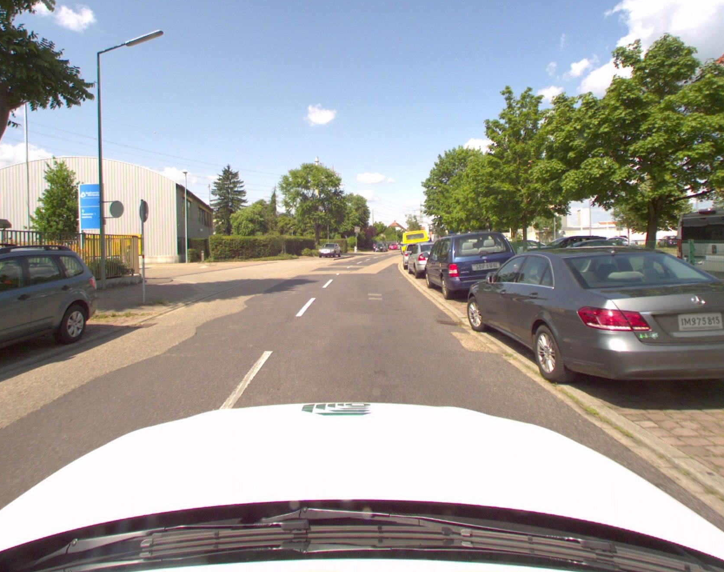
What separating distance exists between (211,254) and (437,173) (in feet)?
88.5

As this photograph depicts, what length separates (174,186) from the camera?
119ft

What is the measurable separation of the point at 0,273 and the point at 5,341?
1.18 m

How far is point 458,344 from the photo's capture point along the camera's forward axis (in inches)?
255

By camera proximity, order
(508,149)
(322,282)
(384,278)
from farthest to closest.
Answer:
(508,149) > (384,278) > (322,282)

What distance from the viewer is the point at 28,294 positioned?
5.98 meters

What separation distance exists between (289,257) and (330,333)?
34837 mm

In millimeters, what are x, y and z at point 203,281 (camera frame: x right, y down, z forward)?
(-6738, -190, 17408)

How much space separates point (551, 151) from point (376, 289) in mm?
7281

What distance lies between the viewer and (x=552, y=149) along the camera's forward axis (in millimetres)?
13754

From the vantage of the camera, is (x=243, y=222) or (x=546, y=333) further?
(x=243, y=222)

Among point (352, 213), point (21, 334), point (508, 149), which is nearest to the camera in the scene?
point (21, 334)

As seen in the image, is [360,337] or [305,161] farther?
[305,161]

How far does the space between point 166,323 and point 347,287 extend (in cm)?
648

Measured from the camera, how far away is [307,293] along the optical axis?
12.3m

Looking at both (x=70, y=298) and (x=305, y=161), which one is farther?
(x=305, y=161)

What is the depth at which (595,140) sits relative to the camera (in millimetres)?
13737

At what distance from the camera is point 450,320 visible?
9010mm

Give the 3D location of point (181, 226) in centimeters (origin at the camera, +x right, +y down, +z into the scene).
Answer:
(-1756, -568, 3936)

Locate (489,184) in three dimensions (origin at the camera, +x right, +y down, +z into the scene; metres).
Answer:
(6.64, -5.33, 22.43)

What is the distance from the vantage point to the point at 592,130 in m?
11.9

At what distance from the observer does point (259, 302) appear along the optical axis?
10836mm

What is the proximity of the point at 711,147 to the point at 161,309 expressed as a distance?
14076 mm
